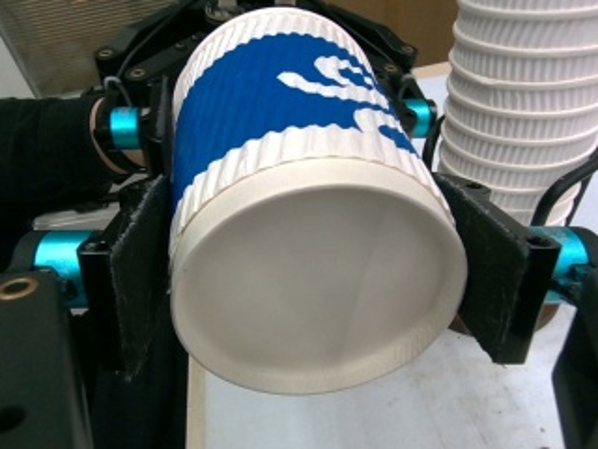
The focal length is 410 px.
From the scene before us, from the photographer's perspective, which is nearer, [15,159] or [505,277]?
[505,277]

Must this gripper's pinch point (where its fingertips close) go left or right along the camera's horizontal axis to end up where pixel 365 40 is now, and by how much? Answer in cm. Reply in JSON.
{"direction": "right", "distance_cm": 3.0}

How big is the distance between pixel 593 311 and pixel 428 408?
0.22 meters

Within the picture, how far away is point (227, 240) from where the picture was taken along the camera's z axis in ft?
0.23

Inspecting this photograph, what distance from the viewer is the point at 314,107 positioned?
3.20 inches

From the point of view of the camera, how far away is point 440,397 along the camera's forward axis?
261 millimetres

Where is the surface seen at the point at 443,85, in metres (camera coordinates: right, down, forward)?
(0.206, -0.199, 0.596)

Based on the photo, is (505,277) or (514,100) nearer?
(505,277)

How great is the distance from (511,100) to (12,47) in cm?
280.5

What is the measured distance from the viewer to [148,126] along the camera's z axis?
0.13 m

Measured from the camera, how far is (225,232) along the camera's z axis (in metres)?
0.07

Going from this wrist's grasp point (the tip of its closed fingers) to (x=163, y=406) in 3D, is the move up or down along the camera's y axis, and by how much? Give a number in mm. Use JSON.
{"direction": "down", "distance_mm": 153}

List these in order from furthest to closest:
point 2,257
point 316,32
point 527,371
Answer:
point 2,257 → point 527,371 → point 316,32

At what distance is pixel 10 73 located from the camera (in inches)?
85.84

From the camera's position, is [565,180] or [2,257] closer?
[565,180]

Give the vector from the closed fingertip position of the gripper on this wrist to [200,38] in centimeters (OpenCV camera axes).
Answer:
(-4.4, -8.9, 6.4)

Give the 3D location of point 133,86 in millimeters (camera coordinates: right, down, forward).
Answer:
(-64, -53, 153)

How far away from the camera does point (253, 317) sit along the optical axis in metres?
0.08

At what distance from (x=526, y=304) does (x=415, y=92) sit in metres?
0.12

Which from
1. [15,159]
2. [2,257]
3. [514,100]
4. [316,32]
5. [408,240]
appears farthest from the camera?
[2,257]

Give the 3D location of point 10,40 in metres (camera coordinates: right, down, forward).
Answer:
(-1.635, -1.045, 2.160)

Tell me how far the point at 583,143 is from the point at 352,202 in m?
0.20

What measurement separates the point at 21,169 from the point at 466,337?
0.36m

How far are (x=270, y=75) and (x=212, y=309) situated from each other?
5.4 cm

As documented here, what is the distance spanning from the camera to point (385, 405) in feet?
0.85

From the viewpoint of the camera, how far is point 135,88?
0.502ft

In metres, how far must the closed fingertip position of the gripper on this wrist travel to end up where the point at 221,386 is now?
0.20
